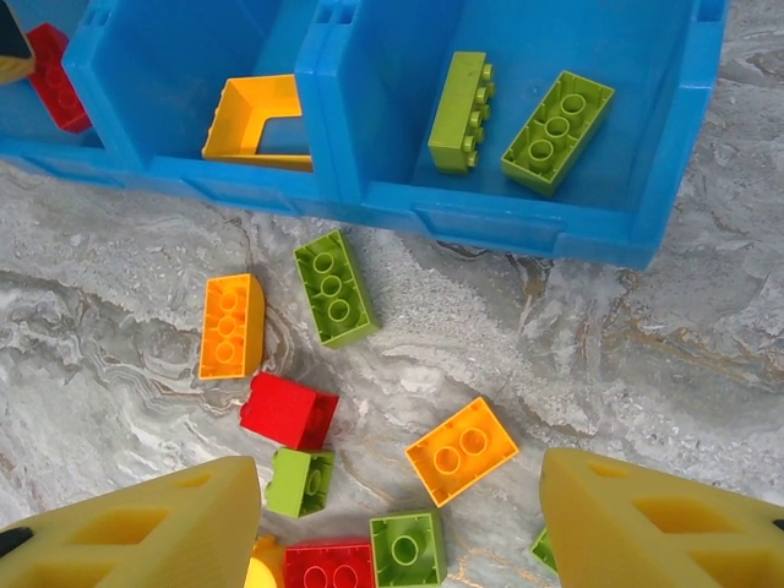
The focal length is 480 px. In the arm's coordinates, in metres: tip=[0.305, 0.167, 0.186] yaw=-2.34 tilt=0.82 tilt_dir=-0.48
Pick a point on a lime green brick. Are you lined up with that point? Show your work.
Lime green brick: pixel (298, 489)
Going straight down, the gripper lands at: (491, 465)
Gap right in the image ≈ -0.096 m
Gap up in the image ≈ -0.010 m
Image right, in the arm's axes = (cos(yaw), sin(yaw)) = (cos(-2.34), sin(-2.34)) = (-0.696, -0.718)
Image up, in the arm's axes = (-sin(yaw), cos(yaw)) = (0.718, -0.696)
Move = gap right · image right + gap up · image up = -0.096 · (-0.696, -0.718) + (-0.010) · (0.718, -0.696) = (0.060, 0.076) m
Goal = tip + move = (0.305, 0.167) + (0.060, 0.076) = (0.365, 0.243) m
Distance to move = √(0.060² + 0.076²) = 0.097 m
Lined up (within 0.02 m)? 0.097 ≥ 0.02, so no
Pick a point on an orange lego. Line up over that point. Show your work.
Orange lego: pixel (469, 446)
Going straight down, the gripper lands at: (491, 465)
Gap right in the image ≈ -0.010 m
Gap up in the image ≈ 0.009 m
Image right, in the arm's axes = (cos(yaw), sin(yaw)) = (cos(-2.34), sin(-2.34)) = (-0.696, -0.718)
Image up, in the arm's axes = (-sin(yaw), cos(yaw)) = (0.718, -0.696)
Move = gap right · image right + gap up · image up = -0.010 · (-0.696, -0.718) + 0.009 · (0.718, -0.696) = (0.013, 0.001) m
Goal = tip + move = (0.305, 0.167) + (0.013, 0.001) = (0.318, 0.168) m
Distance to move = √(0.013² + 0.001²) = 0.013 m
Lined up before moving (within 0.02 m)? 0.013 < 0.02, so yes
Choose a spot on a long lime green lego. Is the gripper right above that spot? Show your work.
Long lime green lego: pixel (344, 317)
Going straight down, the gripper lands at: (491, 465)
Gap right in the image ≈ -0.074 m
Gap up in the image ≈ 0.080 m
Image right, in the arm's axes = (cos(yaw), sin(yaw)) = (cos(-2.34), sin(-2.34)) = (-0.696, -0.718)
Image up, in the arm's axes = (-sin(yaw), cos(yaw)) = (0.718, -0.696)
Move = gap right · image right + gap up · image up = -0.074 · (-0.696, -0.718) + 0.080 · (0.718, -0.696) = (0.109, -0.003) m
Goal = tip + move = (0.305, 0.167) + (0.109, -0.003) = (0.414, 0.164) m
Distance to move = √(0.109² + (-0.003)²) = 0.109 m
Lined up (within 0.02 m)? 0.109 ≥ 0.02, so no
